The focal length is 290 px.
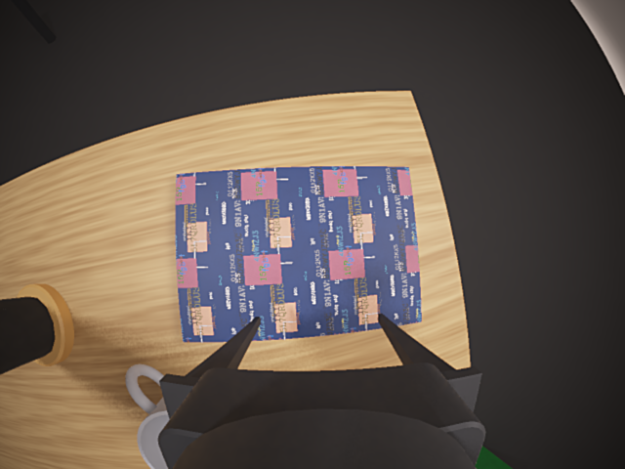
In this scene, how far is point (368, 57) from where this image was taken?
125.0cm

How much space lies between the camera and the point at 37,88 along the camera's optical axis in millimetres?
1002

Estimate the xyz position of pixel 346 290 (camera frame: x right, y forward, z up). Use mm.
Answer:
(29, 249, -49)

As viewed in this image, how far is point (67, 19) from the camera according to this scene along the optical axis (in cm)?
105.7

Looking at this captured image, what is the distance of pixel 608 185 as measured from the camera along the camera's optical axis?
1.485m

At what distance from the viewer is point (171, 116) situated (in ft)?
3.600

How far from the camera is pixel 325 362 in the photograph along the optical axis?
251 mm

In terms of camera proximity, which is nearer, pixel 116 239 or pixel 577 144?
pixel 116 239

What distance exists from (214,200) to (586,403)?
2.838 metres

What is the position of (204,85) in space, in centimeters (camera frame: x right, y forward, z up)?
(-48.7, 113.0, 67.3)

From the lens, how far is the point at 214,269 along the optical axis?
0.236m

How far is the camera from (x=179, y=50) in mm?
1131

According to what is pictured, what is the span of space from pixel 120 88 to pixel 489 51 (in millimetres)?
2191

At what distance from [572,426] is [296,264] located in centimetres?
270.9

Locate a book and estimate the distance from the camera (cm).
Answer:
[295, 251], 24.7 cm

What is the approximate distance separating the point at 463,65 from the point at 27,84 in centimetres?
266.7

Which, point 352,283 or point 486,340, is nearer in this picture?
point 352,283

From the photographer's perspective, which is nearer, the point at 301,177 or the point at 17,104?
the point at 301,177
